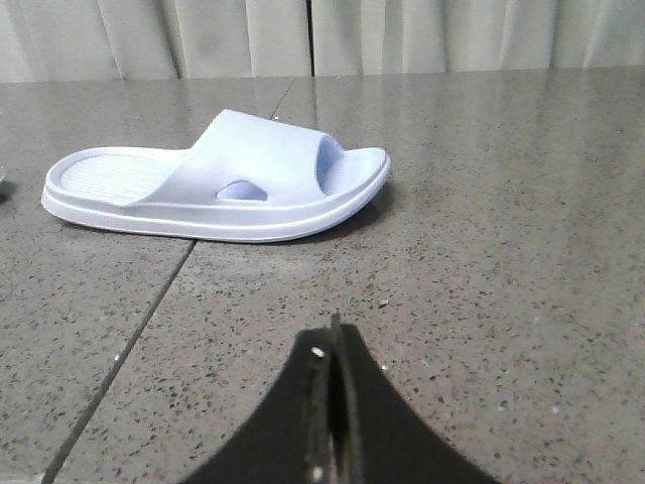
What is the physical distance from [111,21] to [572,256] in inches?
26.69

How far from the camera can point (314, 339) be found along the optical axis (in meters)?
0.11

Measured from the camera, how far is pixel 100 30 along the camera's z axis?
0.71 meters

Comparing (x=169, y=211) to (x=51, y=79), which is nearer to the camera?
(x=169, y=211)

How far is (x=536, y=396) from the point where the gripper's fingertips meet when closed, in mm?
118

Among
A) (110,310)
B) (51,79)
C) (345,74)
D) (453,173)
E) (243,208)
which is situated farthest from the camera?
(51,79)

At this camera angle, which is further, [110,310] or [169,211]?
[169,211]

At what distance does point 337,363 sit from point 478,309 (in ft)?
0.55

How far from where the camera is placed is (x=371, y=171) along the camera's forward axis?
0.32 meters

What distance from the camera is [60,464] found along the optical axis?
179mm

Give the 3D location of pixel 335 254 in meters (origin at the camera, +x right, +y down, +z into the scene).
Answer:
(0.009, 0.014, 0.293)

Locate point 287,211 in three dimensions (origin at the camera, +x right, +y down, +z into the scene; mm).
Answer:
(-19, -12, 300)

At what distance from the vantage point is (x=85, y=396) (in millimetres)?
206

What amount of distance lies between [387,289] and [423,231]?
6.7 centimetres

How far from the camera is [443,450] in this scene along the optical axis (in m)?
0.07

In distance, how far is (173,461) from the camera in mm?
178

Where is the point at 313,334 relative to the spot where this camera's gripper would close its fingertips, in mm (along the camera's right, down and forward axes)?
(-4, -9, -6)

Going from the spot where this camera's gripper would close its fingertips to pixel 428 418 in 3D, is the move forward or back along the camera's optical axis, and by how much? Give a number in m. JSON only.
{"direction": "forward", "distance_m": 0.072}

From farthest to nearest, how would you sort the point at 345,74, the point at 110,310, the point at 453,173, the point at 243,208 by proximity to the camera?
the point at 345,74 > the point at 453,173 > the point at 243,208 > the point at 110,310

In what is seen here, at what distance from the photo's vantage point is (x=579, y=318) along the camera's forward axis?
0.767ft

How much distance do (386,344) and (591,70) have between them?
61.2 centimetres

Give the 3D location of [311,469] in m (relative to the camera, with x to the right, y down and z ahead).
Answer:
(-0.001, 0.030, 0.064)

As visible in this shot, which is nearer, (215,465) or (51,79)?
(215,465)

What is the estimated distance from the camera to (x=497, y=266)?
27.4 centimetres

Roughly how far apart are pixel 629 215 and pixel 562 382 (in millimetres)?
168

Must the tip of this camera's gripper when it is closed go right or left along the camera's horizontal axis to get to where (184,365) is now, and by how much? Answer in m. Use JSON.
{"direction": "left", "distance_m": 0.062}

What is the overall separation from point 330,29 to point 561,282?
531 millimetres
